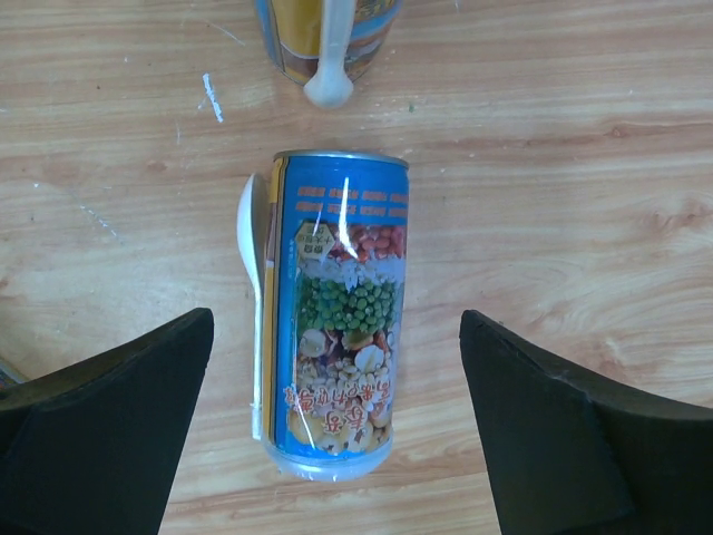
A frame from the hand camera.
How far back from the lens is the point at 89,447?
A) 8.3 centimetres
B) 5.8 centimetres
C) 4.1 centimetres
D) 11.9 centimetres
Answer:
A)
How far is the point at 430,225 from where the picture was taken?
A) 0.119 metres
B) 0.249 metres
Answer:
B)
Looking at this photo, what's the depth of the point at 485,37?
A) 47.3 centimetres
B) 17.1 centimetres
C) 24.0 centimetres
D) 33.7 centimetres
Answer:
C)
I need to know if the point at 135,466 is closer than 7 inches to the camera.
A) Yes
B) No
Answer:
A)
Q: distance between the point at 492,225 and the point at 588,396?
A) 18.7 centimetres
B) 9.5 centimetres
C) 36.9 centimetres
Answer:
A)
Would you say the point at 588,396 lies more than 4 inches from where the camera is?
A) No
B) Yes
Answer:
A)
